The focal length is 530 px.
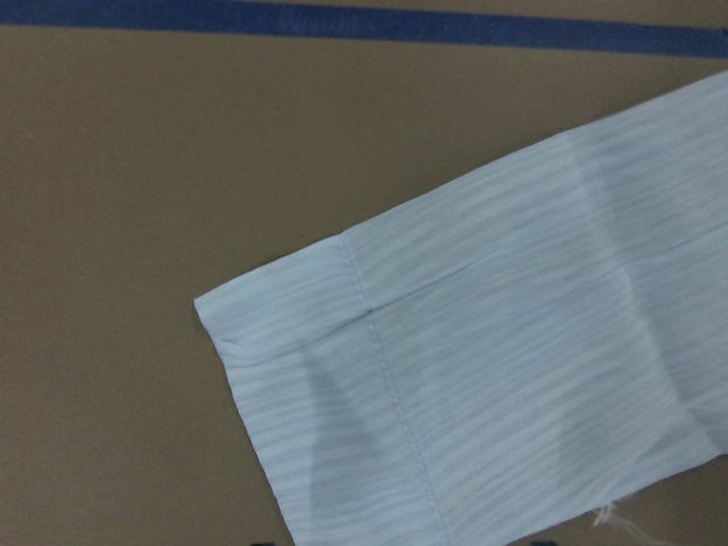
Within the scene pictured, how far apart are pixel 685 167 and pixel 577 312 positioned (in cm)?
6.0

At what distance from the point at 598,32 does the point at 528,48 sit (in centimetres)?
2.5

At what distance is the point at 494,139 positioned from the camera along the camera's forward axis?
0.171 meters

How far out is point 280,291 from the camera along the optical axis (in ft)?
0.540

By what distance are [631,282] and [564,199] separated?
3.6 cm

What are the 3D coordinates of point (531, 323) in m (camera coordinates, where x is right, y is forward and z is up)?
(0.055, 0.173, -0.016)

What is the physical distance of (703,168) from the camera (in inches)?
6.94

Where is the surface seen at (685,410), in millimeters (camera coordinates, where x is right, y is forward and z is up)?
(110, 181, -46)

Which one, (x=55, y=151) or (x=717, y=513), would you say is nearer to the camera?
(x=55, y=151)

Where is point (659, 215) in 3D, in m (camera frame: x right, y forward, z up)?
(0.098, 0.175, 0.020)

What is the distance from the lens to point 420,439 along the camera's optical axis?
0.561 ft

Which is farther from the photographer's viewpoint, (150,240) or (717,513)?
(717,513)

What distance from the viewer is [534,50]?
0.559 ft

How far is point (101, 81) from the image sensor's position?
6.14 inches

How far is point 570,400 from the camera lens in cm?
17.6

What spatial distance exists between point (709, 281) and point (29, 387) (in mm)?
221

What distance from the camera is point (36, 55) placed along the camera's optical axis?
153 mm

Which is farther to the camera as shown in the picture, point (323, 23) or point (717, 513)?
point (717, 513)

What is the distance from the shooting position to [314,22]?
0.162m

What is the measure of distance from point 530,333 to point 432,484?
5.8 centimetres

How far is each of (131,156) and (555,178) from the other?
132mm
